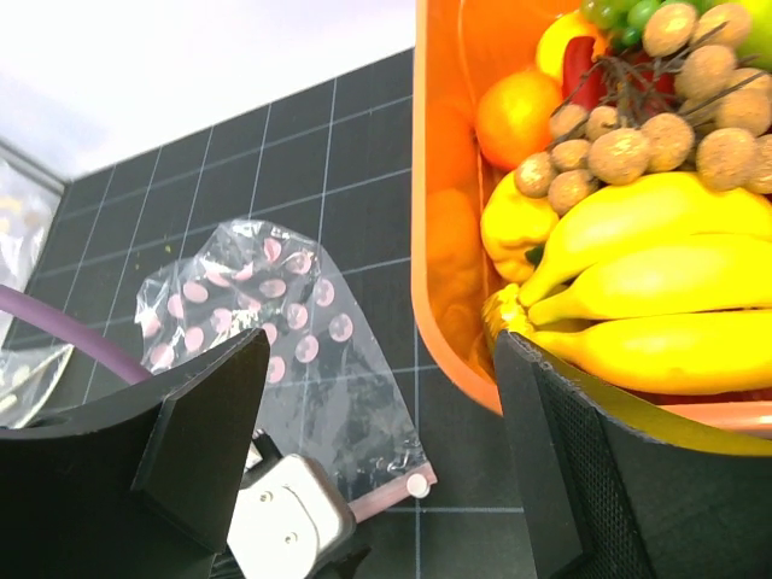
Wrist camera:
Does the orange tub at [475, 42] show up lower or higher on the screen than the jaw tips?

Higher

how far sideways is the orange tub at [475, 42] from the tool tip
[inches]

Right by 3 inches

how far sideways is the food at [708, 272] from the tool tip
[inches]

Right by 6 inches

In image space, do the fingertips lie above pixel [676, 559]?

Yes

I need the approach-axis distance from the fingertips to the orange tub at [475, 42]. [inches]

13 inches

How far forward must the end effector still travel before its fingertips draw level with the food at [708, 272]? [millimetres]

60 millimetres

